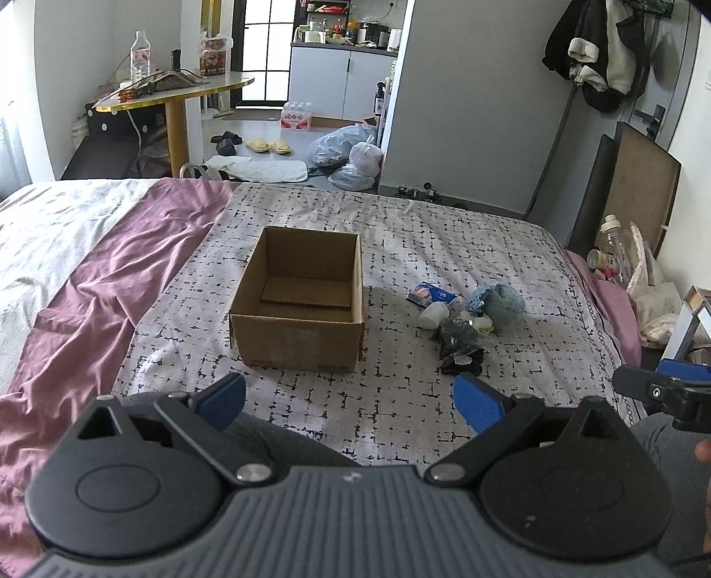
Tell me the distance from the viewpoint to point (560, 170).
1419 millimeters
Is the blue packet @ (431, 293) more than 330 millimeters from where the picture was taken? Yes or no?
yes
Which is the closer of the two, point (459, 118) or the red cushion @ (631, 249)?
red cushion not found
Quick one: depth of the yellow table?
684 millimeters
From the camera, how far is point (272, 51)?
2485 millimeters
